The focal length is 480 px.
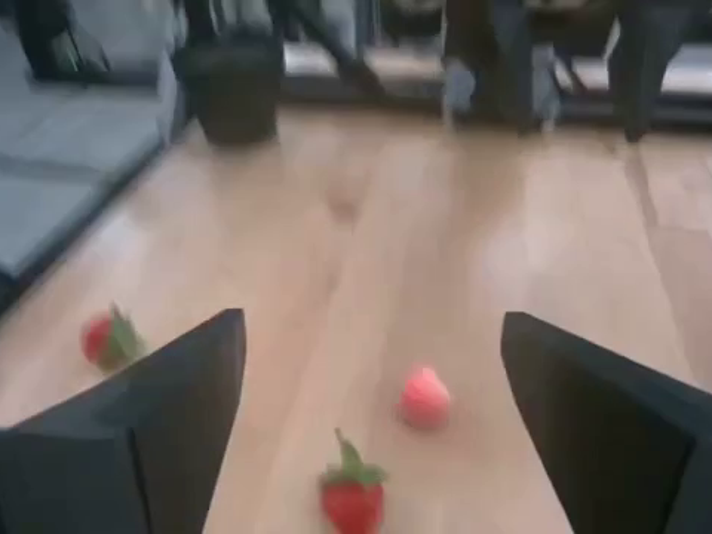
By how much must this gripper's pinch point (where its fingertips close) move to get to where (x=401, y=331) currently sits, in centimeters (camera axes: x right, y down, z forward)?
(2.7, 2.7, 22.9)

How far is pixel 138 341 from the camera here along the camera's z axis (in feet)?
1.049

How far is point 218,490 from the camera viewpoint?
257 millimetres

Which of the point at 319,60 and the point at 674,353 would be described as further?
the point at 319,60

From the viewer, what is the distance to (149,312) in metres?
0.352

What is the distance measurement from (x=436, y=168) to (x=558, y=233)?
139 millimetres

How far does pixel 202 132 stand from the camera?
1.838 ft

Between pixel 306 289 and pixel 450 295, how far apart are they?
108mm

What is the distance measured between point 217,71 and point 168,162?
0.118 metres

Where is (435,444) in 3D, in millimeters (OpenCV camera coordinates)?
(45, 101, 278)

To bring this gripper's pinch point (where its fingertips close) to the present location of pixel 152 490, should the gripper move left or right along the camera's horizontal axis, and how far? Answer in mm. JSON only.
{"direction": "left", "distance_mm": 32}

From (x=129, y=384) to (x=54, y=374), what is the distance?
302 mm

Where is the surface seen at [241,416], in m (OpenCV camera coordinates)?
(-0.071, 0.091, 0.290)

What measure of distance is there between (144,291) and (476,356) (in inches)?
9.97

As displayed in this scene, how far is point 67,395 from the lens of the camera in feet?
0.983

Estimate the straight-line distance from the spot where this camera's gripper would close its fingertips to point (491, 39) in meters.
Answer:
0.188

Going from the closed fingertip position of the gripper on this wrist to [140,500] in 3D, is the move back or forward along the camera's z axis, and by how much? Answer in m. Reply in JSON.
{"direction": "back", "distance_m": 0.048}

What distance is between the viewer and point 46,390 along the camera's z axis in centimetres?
30.2

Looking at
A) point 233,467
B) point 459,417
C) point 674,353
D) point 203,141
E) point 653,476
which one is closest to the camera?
point 653,476

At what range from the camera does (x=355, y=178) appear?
47.9 centimetres

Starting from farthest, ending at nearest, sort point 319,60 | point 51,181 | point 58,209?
point 51,181 → point 58,209 → point 319,60

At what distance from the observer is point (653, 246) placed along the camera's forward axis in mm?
400

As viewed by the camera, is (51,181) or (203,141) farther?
(51,181)

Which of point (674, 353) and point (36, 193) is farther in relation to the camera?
point (36, 193)

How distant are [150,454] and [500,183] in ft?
1.483

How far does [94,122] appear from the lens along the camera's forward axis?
2.437 metres

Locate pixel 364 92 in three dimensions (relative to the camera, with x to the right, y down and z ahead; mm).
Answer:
(9, -209, 575)
